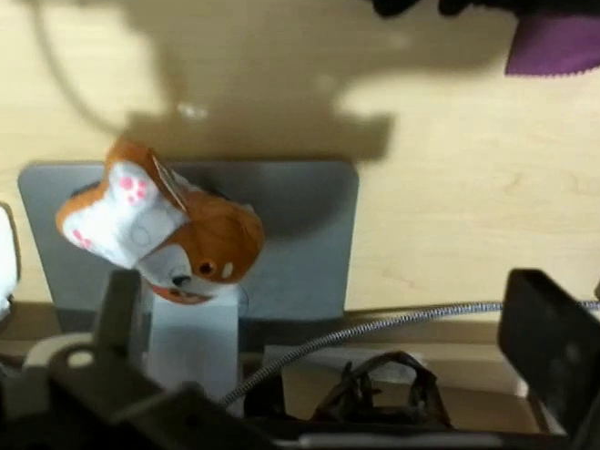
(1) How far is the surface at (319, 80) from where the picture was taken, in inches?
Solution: 17.1 inches.
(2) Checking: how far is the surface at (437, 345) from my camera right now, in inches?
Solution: 24.1 inches.
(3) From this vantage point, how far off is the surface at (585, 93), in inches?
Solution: 18.0 inches.
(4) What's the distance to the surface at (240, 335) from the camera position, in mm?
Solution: 580 millimetres.
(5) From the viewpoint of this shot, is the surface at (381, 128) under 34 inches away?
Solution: Yes.
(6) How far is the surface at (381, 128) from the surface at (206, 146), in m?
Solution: 0.119 metres.
